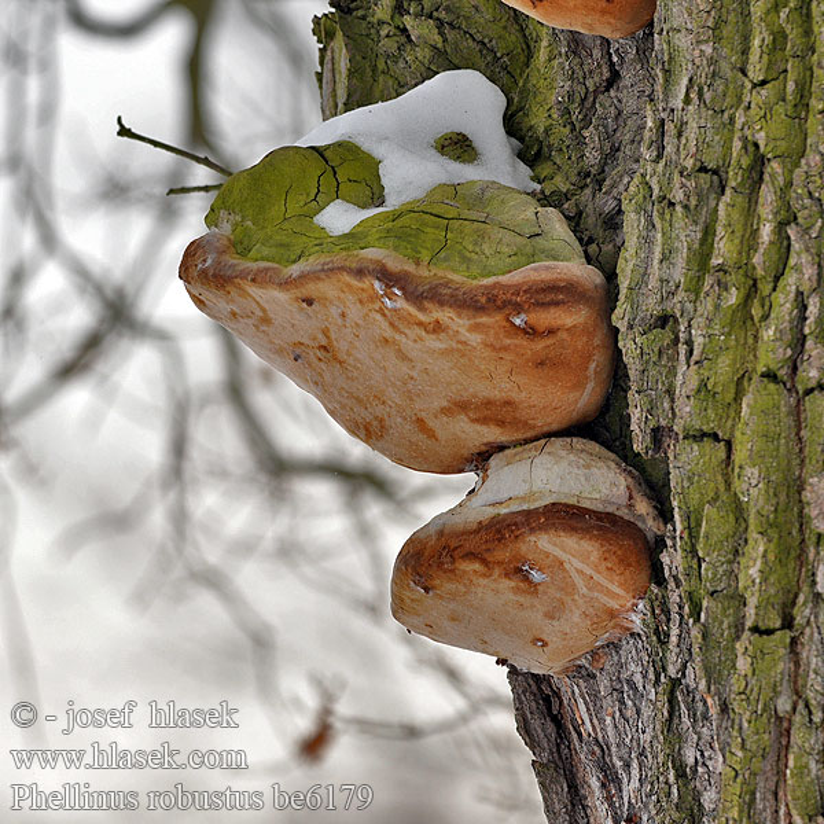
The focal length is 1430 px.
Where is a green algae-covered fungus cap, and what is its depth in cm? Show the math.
Location: (407, 302)
Edge pixels: (209, 224), (609, 385)
Size in pixels = √((609 − 209)² + (385 − 224)²) = 431 px
Real size ≈ 14.1 cm
Depth = focal length × real size ÷ size in pixels = 1430 × 14.1 ÷ 431 = 46.8 cm
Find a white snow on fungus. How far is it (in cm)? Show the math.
Location: (416, 140)
Edge pixels: (315, 217), (501, 118)
Size in pixels = √((501 − 315)² + (217 − 118)²) = 211 px
Real size ≈ 7.7 cm
Depth = focal length × real size ÷ size in pixels = 1430 × 7.7 ÷ 211 = 52.2 cm
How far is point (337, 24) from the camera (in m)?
0.614
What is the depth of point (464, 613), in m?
0.480
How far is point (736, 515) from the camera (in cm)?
42.5
